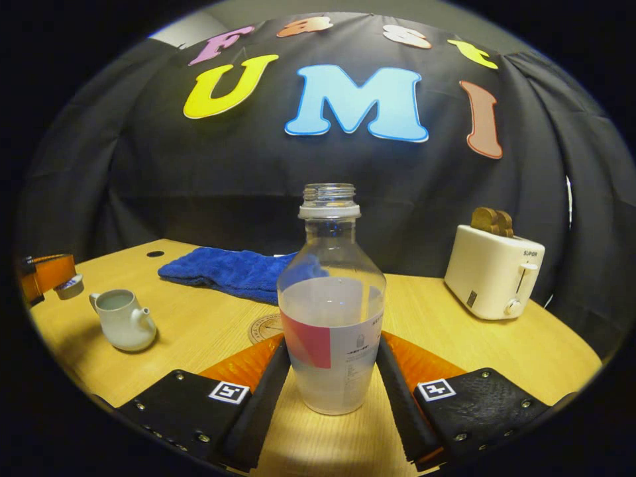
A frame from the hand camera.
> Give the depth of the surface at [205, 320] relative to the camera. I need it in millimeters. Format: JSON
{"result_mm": 251}
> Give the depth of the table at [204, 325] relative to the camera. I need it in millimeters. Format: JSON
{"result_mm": 238}
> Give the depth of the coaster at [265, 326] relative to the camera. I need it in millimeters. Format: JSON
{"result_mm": 253}
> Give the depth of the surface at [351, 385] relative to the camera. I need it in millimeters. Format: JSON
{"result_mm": 97}
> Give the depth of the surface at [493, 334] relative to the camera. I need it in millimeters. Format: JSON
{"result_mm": 204}
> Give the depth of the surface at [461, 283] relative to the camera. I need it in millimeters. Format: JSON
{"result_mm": 327}
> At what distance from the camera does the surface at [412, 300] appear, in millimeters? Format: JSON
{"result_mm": 354}
